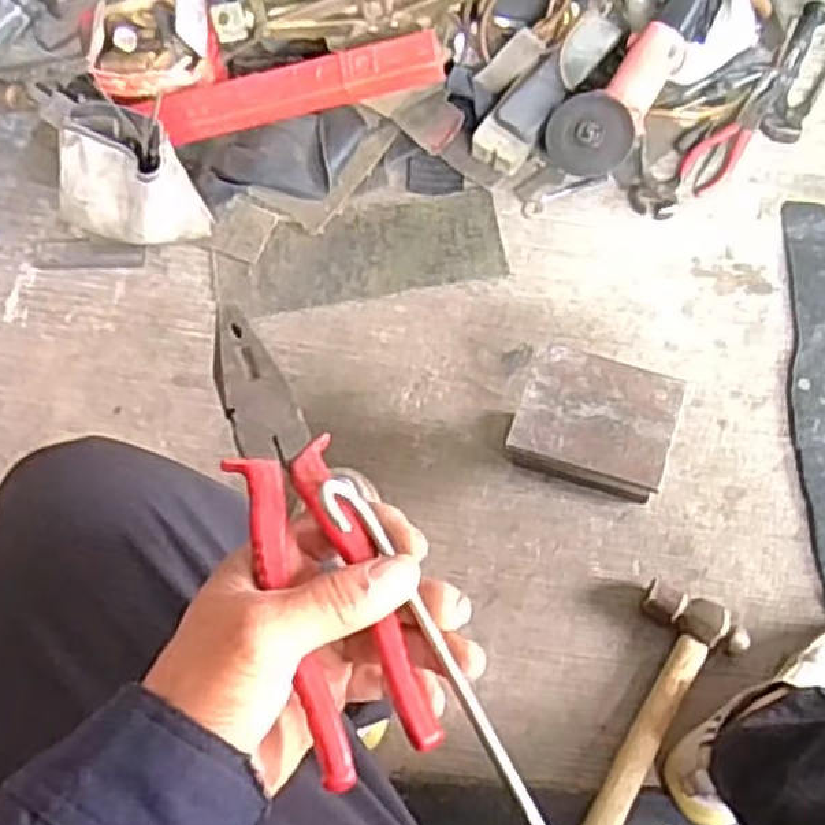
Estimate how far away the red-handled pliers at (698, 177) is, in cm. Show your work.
Opposite edges: (633, 209), (751, 128)
True span across the line of sight ≈ 15.8 cm
Span in the image = sqrt((751 - 633)^2 + (209 - 128)^2) = 143 px
Focal length ≈ 950 px
Distance from the camera = focal length * true span / span in the image = 950 * 15.8 / 143 = 105.0 cm
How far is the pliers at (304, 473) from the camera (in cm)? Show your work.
Opposite edges: (214, 327), (350, 747)
True span across the line of sight ≈ 17.4 cm
Span in the image = sqrt((350 - 214)^2 + (747 - 327)^2) = 441 px
Distance from the camera = focal length * true span / span in the image = 950 * 17.4 / 441 = 37.5 cm
